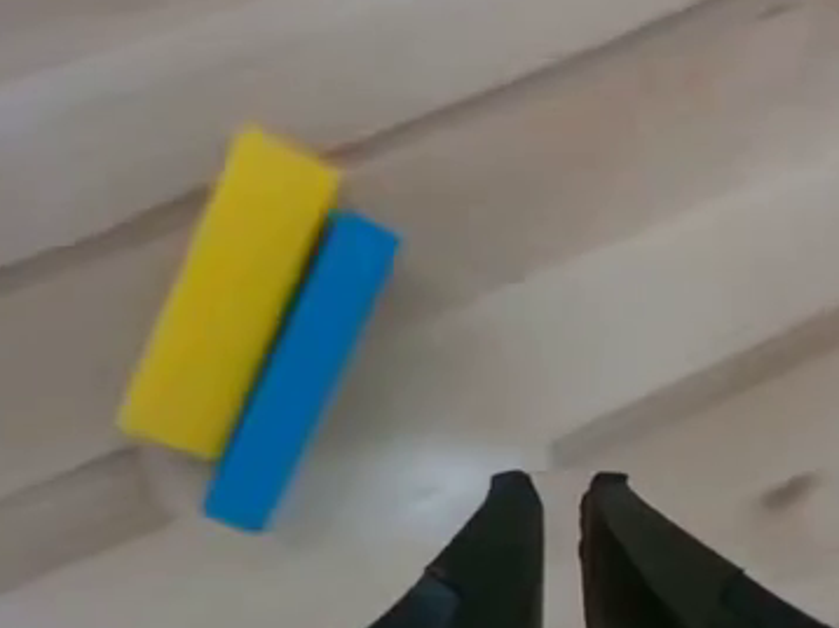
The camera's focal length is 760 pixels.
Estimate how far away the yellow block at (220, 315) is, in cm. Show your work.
Physical size ≈ 7.4 cm
Endpoints: (164, 445), (294, 148)
Size in pixels = √((294 − 164)² + (445 − 148)²) = 324 px
Depth = focal length × physical size ÷ size in pixels = 760 × 7.4 ÷ 324 = 17.4 cm
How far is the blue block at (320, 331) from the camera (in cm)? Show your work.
Physical size ≈ 7.5 cm
Endpoints: (232, 524), (369, 224)
Size in pixels = √((369 − 232)² + (524 − 224)²) = 330 px
Depth = focal length × physical size ÷ size in pixels = 760 × 7.5 ÷ 330 = 17.3 cm
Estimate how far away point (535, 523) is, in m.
0.089
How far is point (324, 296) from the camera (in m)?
0.171
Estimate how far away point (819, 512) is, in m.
0.238
